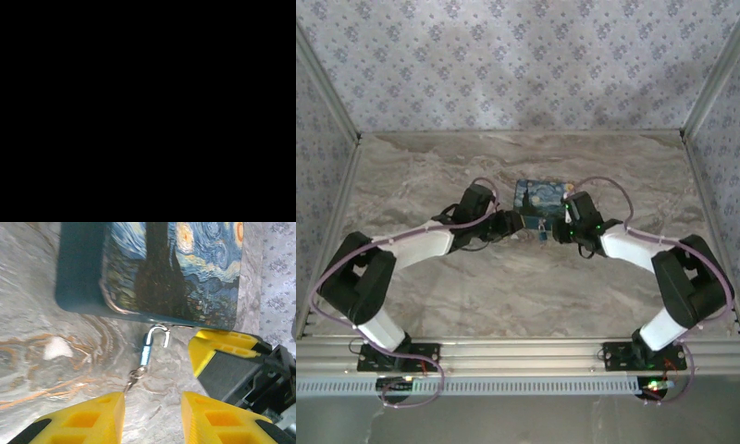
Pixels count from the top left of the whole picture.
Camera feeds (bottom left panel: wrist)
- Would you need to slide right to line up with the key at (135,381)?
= No
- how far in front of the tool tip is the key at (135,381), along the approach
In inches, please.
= 3.6
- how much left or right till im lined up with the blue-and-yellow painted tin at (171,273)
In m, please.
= right: 0.012
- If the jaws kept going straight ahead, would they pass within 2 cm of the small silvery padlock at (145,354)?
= No
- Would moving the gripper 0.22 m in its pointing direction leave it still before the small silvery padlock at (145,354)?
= No
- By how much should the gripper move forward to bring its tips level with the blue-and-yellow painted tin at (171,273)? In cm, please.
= 5.5
